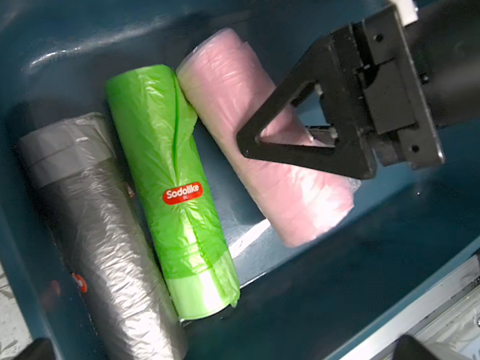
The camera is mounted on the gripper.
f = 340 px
> depth of the grey roll at x=103, y=236
Answer in a sentence.
From where the picture was taken, the grey roll at x=103, y=236 is about 186 mm away.
> Depth reading at the green roll at x=177, y=183? Answer in a sentence.
The green roll at x=177, y=183 lies at roughly 200 mm from the camera.
> How long is the green roll at x=177, y=183? Answer in a sentence.
The estimated length of the green roll at x=177, y=183 is 143 mm.
> How much is the width of the green roll at x=177, y=183? Answer in a sentence.
The breadth of the green roll at x=177, y=183 is about 41 mm.
